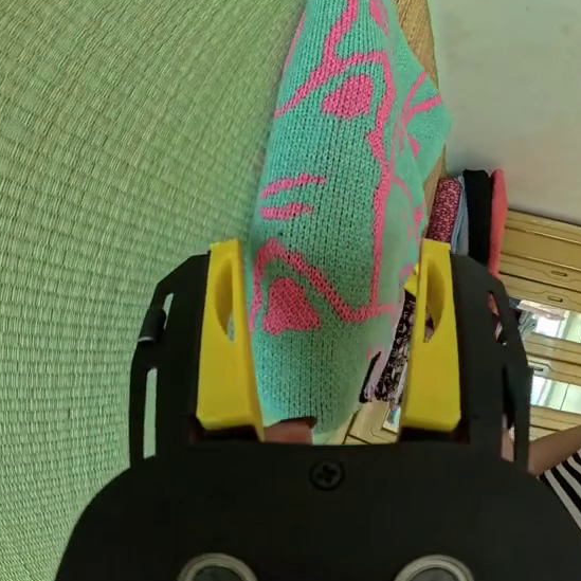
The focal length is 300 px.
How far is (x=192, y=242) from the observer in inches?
6.98

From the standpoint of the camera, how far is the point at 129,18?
92 millimetres

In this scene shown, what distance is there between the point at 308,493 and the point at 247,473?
12 millimetres

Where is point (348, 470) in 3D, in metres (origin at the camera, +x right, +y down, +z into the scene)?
(0.010, 0.035, 0.052)

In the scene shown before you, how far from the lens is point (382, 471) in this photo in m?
0.050

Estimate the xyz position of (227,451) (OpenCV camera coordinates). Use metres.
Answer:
(-0.014, 0.033, 0.057)

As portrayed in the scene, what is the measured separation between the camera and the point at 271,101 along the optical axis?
182mm

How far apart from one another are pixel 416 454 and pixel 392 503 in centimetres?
1.1

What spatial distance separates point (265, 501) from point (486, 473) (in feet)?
0.142

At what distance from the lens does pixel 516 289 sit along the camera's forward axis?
1.298 metres

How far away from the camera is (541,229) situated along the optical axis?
123.3 cm

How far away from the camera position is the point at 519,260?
4.224 ft

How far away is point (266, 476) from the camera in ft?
0.172

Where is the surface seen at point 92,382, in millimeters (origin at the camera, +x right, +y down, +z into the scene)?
(-114, 55, 150)

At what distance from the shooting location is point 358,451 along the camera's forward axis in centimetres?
5.4
